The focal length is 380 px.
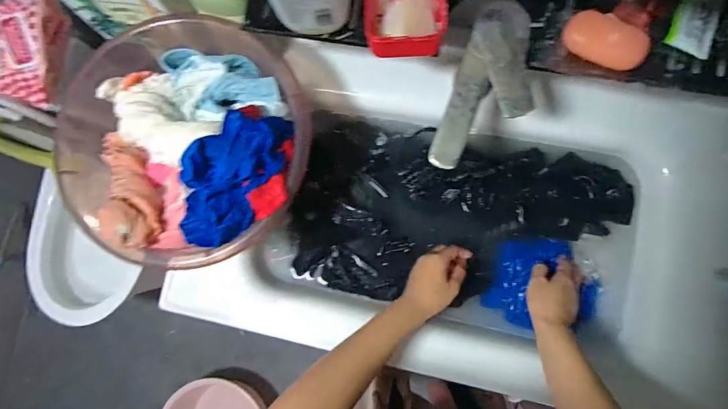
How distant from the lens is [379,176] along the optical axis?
2.059 ft

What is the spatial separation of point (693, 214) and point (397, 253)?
1.363ft

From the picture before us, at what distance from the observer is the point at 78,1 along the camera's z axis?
56.3cm

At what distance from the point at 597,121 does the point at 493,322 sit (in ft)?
1.127

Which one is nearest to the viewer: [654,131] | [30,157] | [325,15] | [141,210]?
[325,15]

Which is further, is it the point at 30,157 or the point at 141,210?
the point at 30,157

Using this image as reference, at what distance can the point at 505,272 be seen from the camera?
0.582m

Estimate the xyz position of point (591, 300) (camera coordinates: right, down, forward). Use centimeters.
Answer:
(35.0, 14.8, 57.9)

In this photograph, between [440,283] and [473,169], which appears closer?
[440,283]

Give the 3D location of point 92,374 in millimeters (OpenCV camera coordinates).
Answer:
(-807, 505, 1119)

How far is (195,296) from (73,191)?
23.4 centimetres

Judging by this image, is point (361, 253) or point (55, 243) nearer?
point (361, 253)

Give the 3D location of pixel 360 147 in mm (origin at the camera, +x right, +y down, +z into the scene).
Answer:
(-5, -96, 633)

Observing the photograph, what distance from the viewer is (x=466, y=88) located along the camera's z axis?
441 millimetres

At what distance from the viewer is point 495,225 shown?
0.595 metres

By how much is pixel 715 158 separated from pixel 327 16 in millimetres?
538

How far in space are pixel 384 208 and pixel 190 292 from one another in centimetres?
34.2

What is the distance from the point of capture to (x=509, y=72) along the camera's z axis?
40.9cm

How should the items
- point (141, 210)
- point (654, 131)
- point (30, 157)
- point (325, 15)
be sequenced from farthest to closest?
point (30, 157)
point (654, 131)
point (141, 210)
point (325, 15)

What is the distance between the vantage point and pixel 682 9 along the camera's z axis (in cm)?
39.9

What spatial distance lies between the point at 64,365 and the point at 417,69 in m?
1.216

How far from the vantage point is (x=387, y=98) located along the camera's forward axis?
0.608 meters

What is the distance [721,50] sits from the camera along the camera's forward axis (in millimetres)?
402
